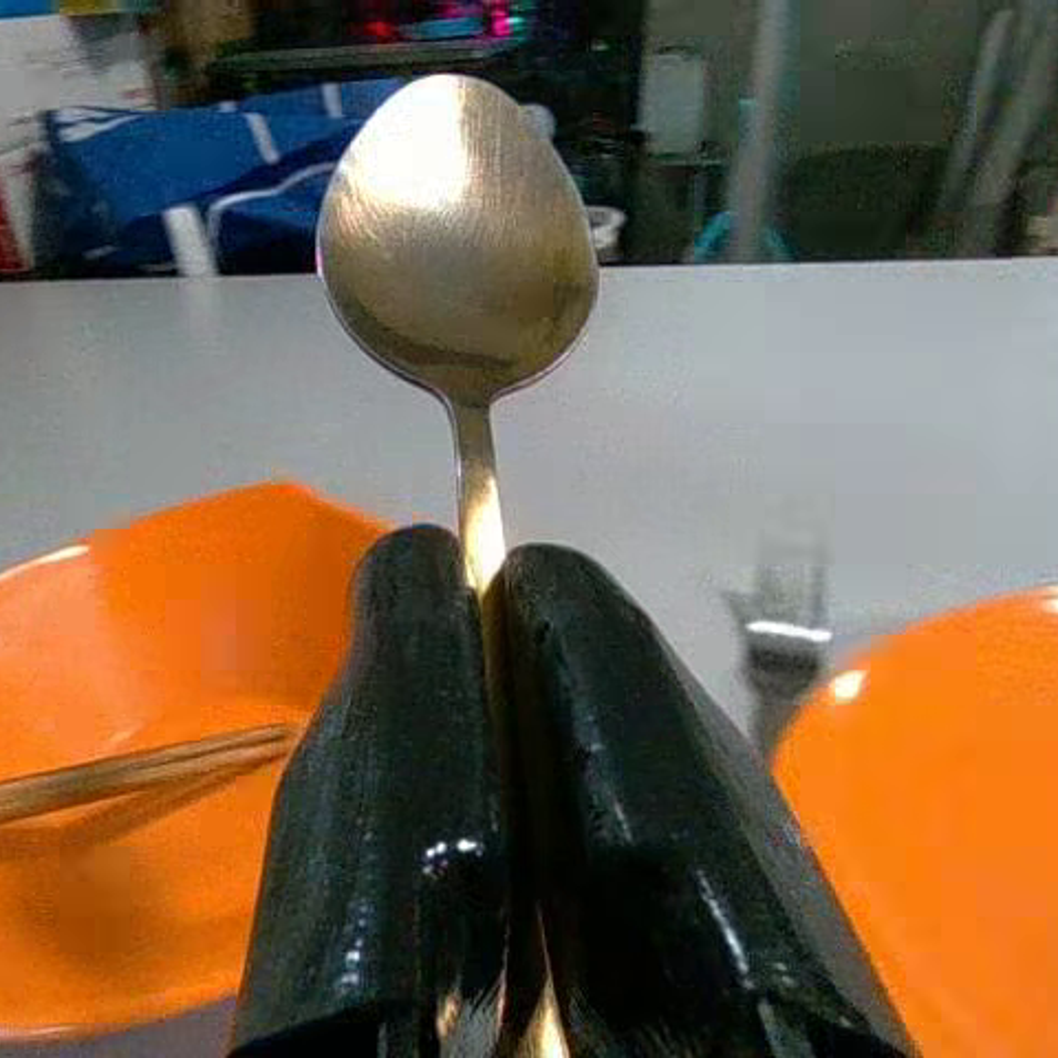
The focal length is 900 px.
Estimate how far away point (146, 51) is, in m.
1.036
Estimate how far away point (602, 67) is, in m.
1.033
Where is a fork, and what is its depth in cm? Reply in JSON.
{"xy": [785, 607], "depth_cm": 32.1}
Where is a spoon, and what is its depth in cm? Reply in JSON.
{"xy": [457, 245], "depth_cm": 13.0}
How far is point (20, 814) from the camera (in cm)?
24.0
